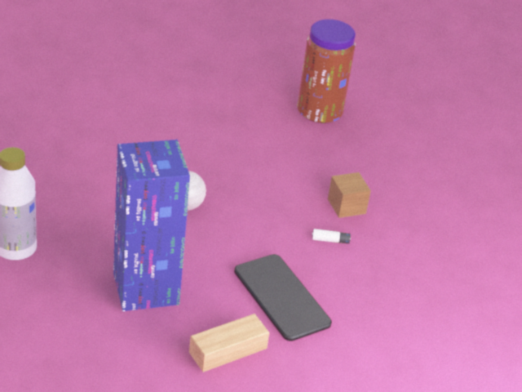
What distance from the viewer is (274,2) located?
2026 millimetres

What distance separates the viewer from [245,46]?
6.247 ft

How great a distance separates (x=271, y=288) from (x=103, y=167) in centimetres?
32.6

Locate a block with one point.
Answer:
[228, 342]

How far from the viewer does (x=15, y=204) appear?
140.1 centimetres

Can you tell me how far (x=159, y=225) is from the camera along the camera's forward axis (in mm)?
1332

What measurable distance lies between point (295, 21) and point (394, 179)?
0.439m

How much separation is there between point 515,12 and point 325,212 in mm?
713

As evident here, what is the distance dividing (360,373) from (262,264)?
0.207m

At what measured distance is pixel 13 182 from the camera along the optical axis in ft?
4.554

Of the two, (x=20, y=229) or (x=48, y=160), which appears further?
(x=48, y=160)

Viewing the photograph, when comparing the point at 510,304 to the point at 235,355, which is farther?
the point at 510,304

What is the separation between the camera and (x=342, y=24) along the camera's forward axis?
1.704 meters

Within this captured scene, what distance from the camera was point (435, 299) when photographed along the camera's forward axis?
148.2 centimetres

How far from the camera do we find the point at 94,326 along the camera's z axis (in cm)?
138.3

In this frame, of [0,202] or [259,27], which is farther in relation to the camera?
[259,27]

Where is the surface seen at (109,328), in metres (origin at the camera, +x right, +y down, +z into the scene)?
(-0.182, 0.159, 1.383)

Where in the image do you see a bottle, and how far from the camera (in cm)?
(16, 206), 140.3 cm

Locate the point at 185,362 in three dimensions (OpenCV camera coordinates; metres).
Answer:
(-0.089, 0.195, 1.354)
